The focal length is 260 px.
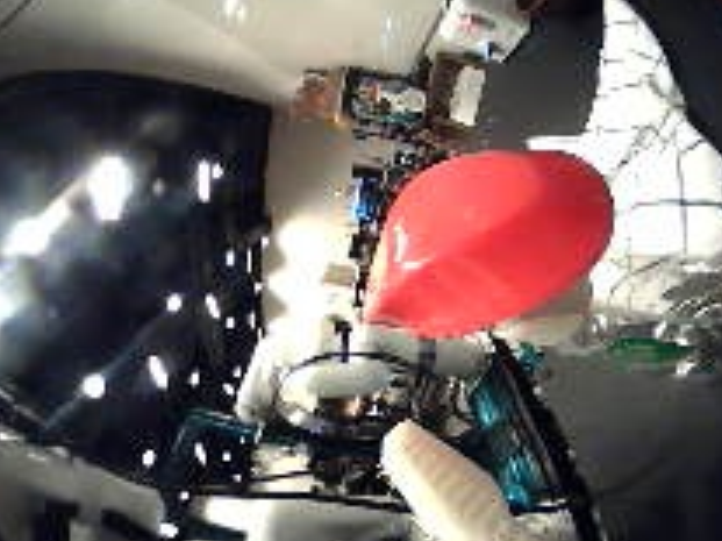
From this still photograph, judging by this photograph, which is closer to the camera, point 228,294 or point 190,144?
point 190,144

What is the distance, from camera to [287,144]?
5708mm

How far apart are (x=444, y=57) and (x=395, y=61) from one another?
572 millimetres

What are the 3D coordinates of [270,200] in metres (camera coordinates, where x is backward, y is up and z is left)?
(-6.137, 1.680, 2.177)

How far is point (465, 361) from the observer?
1.914 ft

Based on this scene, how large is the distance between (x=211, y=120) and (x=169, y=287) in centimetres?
281.6

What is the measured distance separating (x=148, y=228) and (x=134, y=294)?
92.9 centimetres

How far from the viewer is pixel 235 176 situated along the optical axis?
16.064 feet

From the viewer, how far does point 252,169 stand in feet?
17.84

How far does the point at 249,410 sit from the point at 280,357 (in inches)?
6.71

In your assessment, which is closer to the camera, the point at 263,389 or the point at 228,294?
the point at 263,389

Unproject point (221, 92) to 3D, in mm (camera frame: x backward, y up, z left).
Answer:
(-3683, 3013, 2372)

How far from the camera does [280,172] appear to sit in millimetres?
5903

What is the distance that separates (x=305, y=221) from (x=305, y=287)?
165.7 centimetres

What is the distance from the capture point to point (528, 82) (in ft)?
1.39

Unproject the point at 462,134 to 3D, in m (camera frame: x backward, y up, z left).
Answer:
(-1.388, 0.801, -0.578)

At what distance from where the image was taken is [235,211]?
5.17 m

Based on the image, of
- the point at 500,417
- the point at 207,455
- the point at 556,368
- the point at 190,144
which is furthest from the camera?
the point at 207,455

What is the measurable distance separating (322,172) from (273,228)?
1802 mm

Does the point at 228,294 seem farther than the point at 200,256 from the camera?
Yes

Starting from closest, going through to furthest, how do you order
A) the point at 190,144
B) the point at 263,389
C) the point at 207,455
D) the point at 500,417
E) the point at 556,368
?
the point at 556,368
the point at 500,417
the point at 263,389
the point at 190,144
the point at 207,455

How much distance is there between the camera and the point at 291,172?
5862mm

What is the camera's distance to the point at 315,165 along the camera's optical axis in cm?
575.0
